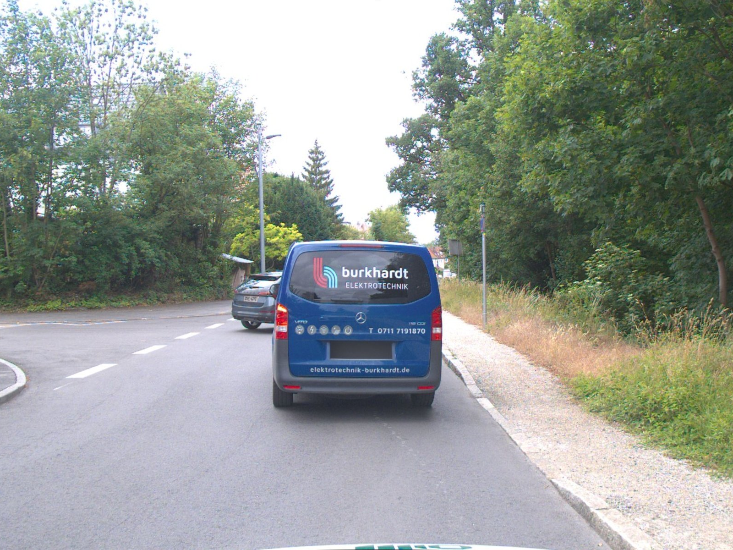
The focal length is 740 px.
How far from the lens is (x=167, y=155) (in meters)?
30.2

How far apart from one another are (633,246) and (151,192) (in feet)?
62.3

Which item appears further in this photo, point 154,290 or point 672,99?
point 154,290

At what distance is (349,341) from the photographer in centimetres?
763

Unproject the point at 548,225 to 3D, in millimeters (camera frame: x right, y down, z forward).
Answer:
(5491, -1418, 22258)

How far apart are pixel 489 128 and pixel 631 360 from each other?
61.1 feet

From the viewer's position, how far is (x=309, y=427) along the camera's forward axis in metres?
7.55

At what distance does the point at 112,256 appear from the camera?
88.0 ft

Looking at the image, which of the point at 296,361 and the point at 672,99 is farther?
the point at 672,99

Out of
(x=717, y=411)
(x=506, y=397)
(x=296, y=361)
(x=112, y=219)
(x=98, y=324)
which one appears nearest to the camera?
(x=717, y=411)

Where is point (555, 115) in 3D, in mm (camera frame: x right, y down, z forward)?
(3659, -2933, 14225)

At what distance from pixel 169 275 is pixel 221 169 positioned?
4.85m

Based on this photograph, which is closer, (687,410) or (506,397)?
(687,410)

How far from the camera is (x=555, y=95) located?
12.7 metres

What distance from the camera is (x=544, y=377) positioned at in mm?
10477

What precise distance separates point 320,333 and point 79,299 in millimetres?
20956

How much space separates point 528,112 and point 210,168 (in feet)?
61.6

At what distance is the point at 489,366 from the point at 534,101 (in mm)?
5703

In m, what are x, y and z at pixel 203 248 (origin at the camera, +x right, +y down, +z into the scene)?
(-8.19, -1.26, 37.25)

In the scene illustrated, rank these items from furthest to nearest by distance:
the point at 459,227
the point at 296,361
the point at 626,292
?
the point at 459,227, the point at 626,292, the point at 296,361

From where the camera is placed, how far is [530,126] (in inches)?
574

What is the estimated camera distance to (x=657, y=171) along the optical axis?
1228 cm

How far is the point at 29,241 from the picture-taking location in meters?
25.0
